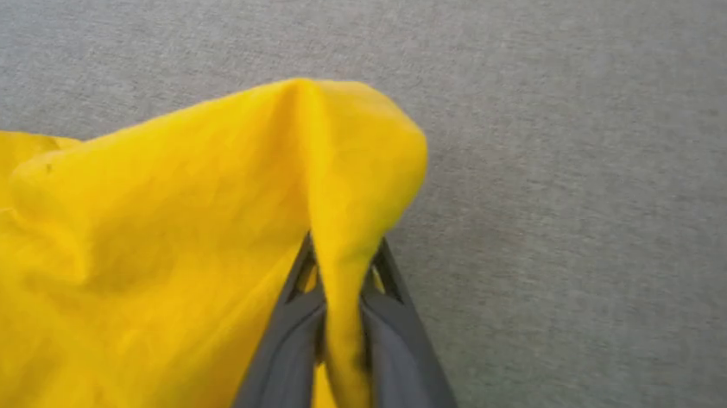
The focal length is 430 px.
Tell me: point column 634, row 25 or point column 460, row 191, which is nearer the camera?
point column 460, row 191
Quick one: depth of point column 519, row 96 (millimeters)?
194
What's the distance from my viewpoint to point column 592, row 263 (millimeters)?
160
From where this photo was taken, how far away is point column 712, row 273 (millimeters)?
158
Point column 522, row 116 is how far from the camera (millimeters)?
188
